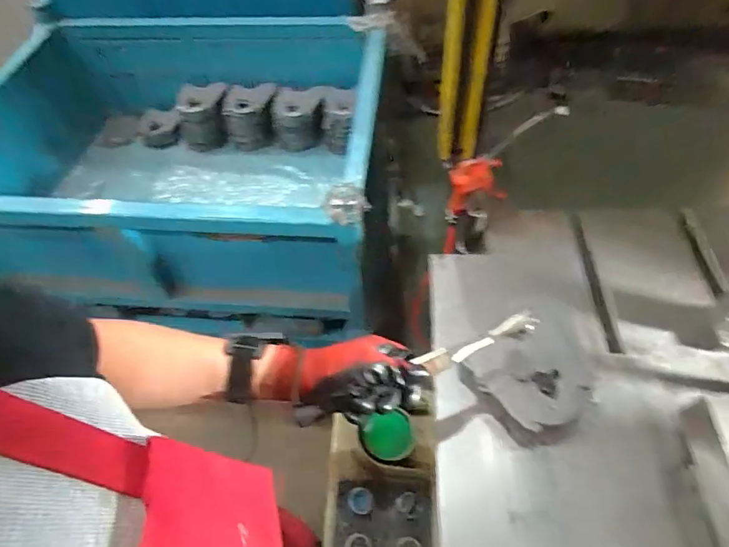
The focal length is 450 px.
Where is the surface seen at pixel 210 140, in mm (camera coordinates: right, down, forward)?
(-428, -367, 1259)

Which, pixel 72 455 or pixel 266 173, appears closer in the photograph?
pixel 72 455

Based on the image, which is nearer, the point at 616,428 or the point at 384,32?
the point at 616,428

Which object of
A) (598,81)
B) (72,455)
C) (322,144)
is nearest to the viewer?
(72,455)

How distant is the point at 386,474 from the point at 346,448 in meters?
0.06

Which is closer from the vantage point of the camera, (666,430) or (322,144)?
(666,430)

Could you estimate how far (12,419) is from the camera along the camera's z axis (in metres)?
0.19

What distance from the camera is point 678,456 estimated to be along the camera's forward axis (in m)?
0.49

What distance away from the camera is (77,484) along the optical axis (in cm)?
19.4

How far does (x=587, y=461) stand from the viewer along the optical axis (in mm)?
501

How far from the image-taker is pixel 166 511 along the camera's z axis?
0.709 ft

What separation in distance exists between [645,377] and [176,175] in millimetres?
1151

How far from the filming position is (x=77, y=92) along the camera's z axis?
1.15m

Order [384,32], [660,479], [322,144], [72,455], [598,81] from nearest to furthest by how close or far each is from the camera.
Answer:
[72,455], [660,479], [384,32], [322,144], [598,81]

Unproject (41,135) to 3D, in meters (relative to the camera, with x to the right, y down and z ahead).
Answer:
(-0.796, -0.341, 1.120)

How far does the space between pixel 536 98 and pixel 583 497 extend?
2040 mm

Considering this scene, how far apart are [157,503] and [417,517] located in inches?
16.58

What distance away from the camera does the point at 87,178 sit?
1184 millimetres

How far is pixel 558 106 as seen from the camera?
2.08 m

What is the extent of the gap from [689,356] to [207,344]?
1.863ft

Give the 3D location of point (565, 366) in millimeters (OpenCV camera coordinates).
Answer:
(229, 105, 517)

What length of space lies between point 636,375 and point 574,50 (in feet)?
6.17

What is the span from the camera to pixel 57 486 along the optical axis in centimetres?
18.8
